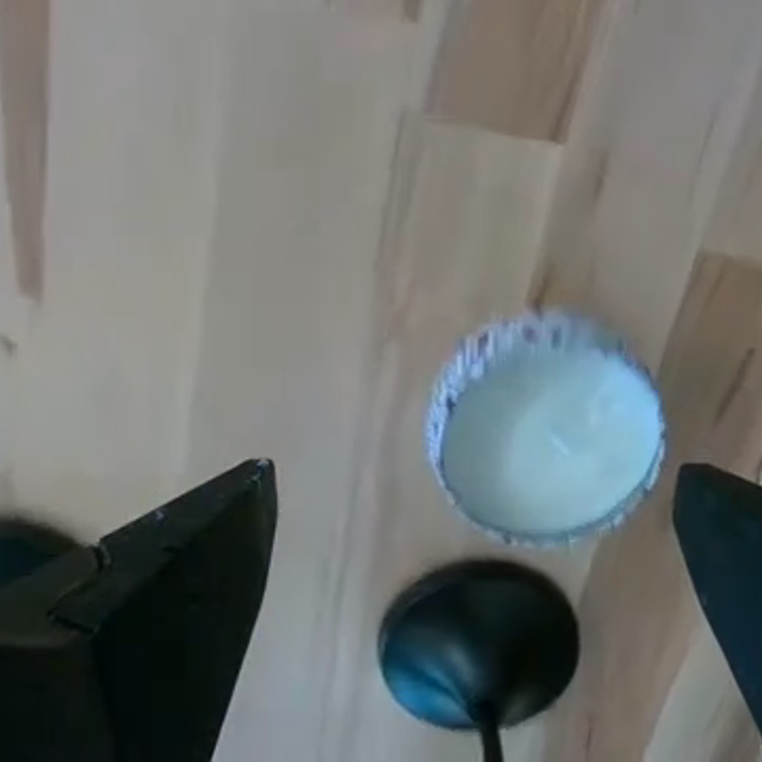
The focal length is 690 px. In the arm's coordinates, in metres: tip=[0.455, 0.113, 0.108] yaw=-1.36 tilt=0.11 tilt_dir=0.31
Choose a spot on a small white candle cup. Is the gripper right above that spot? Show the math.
Small white candle cup: pixel (549, 432)
Going straight down, the gripper lands at: (469, 400)
Gap right in the picture ≈ 0.021 m
Gap up in the picture ≈ -0.011 m
Picture right, in the arm's axes = (cos(yaw), sin(yaw)) = (cos(-1.36), sin(-1.36)) = (0.209, -0.978)
Picture up, in the arm's axes = (-sin(yaw), cos(yaw)) = (0.978, 0.209)
Move = gap right * picture right + gap up * picture up = 0.021 * (0.209, -0.978) + (-0.011) * (0.978, 0.209) = (-0.006, -0.023) m
Target = tip + move = (0.455, 0.113) + (-0.006, -0.023) = (0.449, 0.090) m
Distance to move = sqrt((-0.006)^2 + (-0.023)^2) = 0.024 m
Lined up (within 0.02 m)? 0.024 >= 0.02, so no
